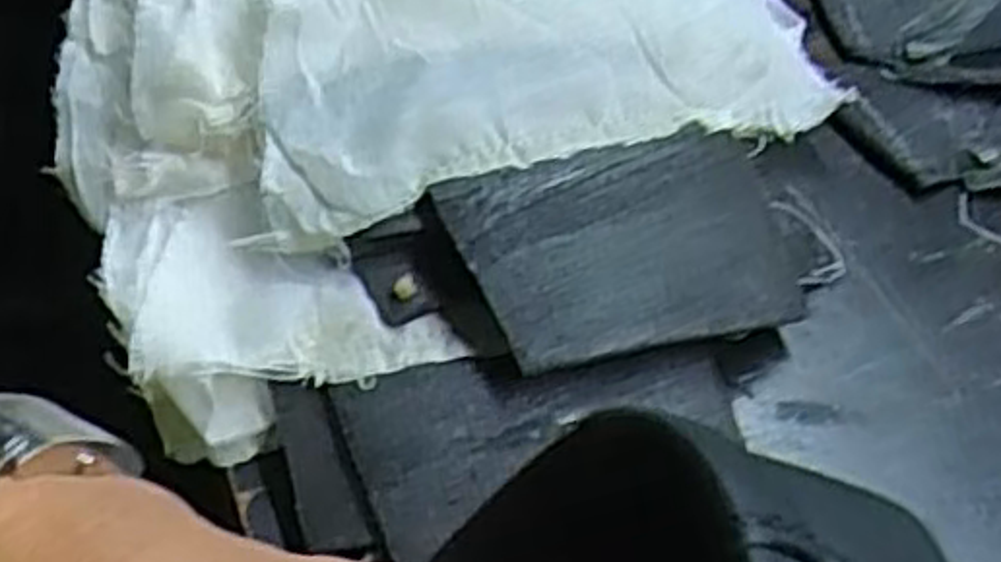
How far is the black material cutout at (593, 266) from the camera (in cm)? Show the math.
Edges: (476, 285), (773, 218)
Actual size ≈ 8.7 cm
Size in the image = √((773 − 476)² + (285 − 218)²) = 304 px
Focal length ≈ 1230 px
Depth = focal length × actual size / size in the image = 1230 × 8.7 / 304 = 35.2 cm
